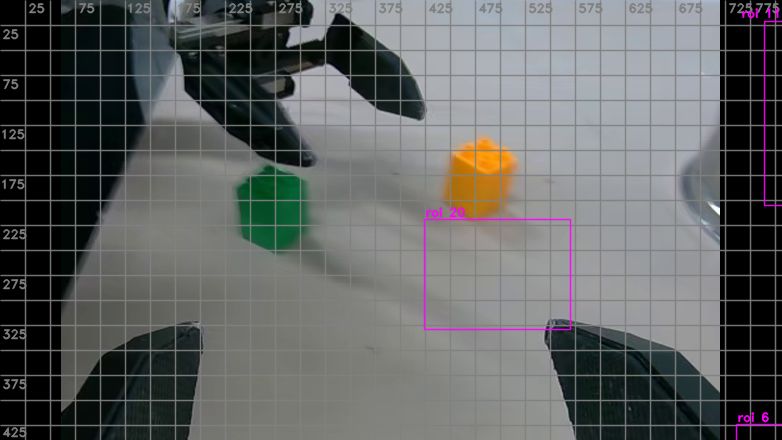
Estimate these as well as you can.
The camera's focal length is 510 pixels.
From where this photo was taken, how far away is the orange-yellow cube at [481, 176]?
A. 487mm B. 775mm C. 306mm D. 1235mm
C
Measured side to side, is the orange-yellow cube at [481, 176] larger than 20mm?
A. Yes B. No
A
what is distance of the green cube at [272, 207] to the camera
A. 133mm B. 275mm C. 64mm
B
